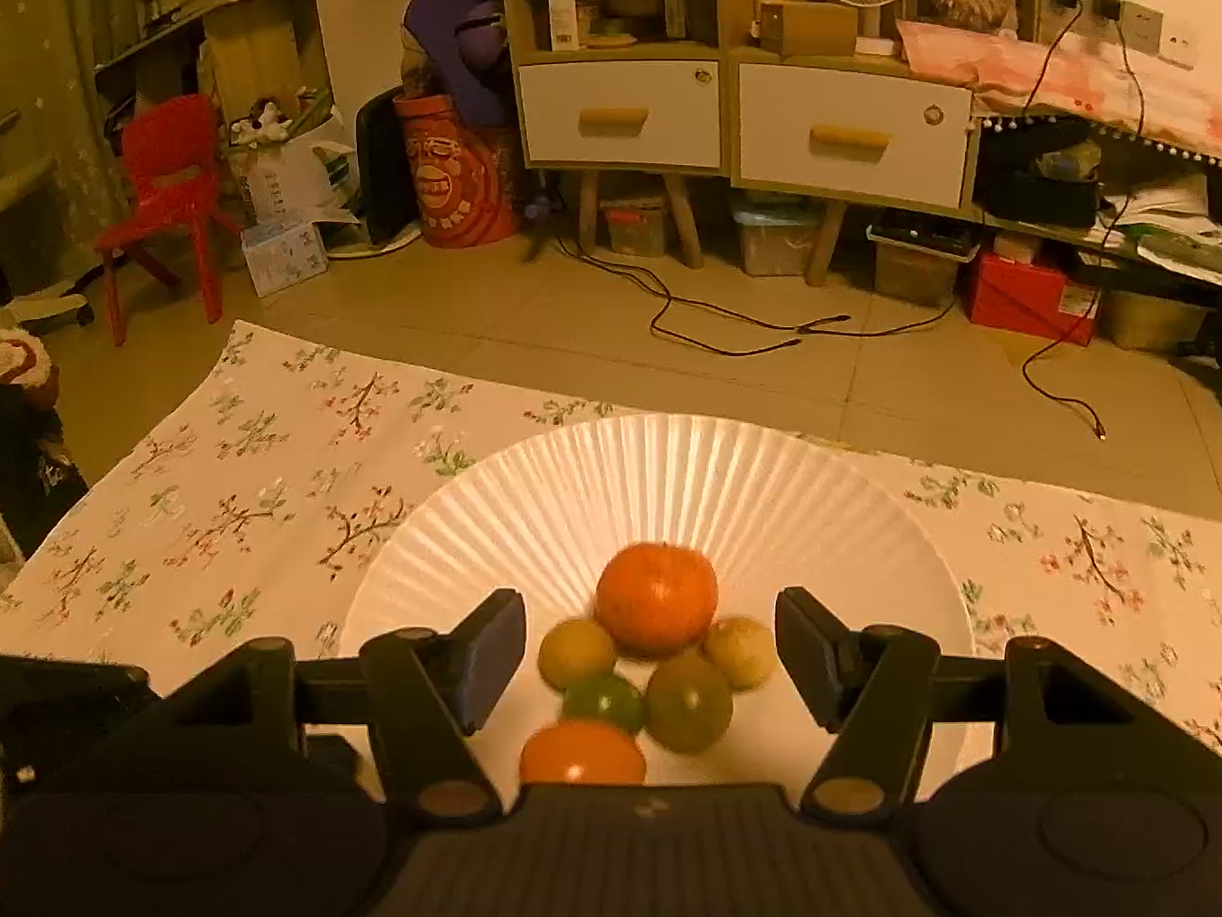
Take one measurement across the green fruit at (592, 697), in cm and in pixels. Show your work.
Physical size ≈ 2.6 cm
Opposite edges: (565, 691), (642, 708)
Apparent size = √((642 − 565)² + (708 − 691)²) = 79 px
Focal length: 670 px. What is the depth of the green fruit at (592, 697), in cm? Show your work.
Depth = focal length × physical size ÷ apparent size = 670 × 2.6 ÷ 79 = 22.1 cm
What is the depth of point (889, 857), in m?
0.044
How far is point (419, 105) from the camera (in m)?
1.168
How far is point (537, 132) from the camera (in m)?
1.099
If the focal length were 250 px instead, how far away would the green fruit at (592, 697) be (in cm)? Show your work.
Depth = focal length × physical size ÷ apparent size = 250 × 2.6 ÷ 79 = 8.2 cm
